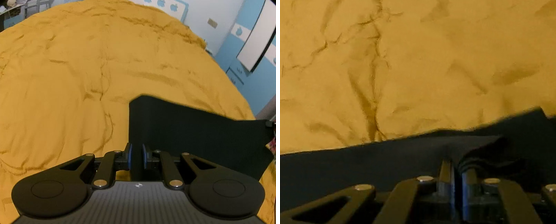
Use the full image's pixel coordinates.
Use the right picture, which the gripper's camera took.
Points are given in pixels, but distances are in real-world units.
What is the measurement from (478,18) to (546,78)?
0.400 feet

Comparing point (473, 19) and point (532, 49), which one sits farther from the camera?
point (473, 19)

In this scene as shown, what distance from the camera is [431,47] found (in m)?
0.334

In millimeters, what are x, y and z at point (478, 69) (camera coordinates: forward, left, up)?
(282, -61, 43)

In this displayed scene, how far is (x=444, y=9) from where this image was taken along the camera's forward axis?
0.359 meters

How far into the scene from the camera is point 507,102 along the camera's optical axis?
24.8cm

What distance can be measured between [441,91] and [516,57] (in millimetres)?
85

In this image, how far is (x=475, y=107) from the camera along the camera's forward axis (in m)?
0.264

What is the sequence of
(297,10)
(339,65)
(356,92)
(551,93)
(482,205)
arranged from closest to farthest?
(482,205) → (551,93) → (356,92) → (339,65) → (297,10)

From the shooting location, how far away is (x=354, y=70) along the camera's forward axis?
400 mm

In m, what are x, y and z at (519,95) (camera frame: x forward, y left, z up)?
(0.245, -0.091, 0.015)

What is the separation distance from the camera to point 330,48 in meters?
0.477

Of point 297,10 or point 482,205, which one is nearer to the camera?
point 482,205

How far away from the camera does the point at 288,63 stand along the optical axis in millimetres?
551

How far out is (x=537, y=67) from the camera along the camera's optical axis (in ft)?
0.810

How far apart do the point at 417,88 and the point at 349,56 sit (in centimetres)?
16.3

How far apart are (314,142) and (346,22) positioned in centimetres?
23.8
